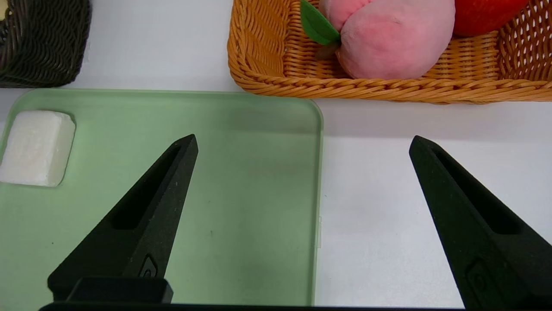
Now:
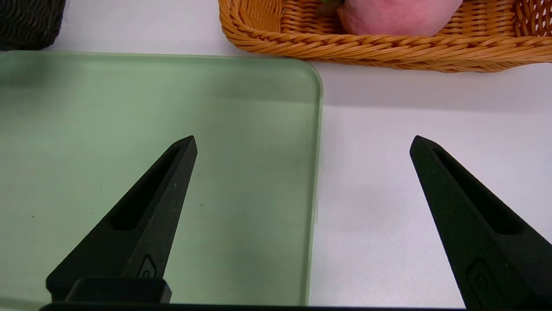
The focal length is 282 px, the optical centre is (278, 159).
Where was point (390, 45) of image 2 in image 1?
[383, 87]
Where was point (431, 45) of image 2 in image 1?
[420, 87]
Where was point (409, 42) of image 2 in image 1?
[399, 85]
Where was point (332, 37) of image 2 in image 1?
[330, 81]
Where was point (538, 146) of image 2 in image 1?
[529, 173]
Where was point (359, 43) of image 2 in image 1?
[355, 86]
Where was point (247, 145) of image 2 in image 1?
[253, 175]
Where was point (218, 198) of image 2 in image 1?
[226, 226]
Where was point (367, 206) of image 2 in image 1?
[368, 232]
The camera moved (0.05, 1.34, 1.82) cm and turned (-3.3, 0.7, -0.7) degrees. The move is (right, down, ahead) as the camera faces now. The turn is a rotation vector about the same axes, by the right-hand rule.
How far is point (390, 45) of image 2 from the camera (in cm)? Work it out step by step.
Match in image 1: (383, 87)
Lens distortion: small
Without the rotation = (383, 87) rotated by (3.3, -0.7, 0.7) degrees = (382, 71)
Parallax in y = 71 - 45 = 26 px
Pixels from centre = 71 - 159 = -88 px
Depth = (focal length · move down - pixels from centre · move ahead) / parallax = (282 · 1.34 - (-88) · 1.82) / 26 = (377.88 - (-160.16)) / 26 = 538.04 / 26 = 20.7 cm
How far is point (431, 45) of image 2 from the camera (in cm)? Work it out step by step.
Match in image 1: (420, 87)
Lens distortion: small
Without the rotation = (420, 87) rotated by (3.3, -0.7, 0.7) degrees = (419, 72)
Parallax in y = 72 - 45 = 27 px
Pixels from centre = 72 - 159 = -87 px
Depth = (focal length · move down - pixels from centre · move ahead) / parallax = (282 · 1.34 - (-87) · 1.82) / 27 = (377.88 - (-158.34)) / 27 = 536.22 / 27 = 19.9 cm
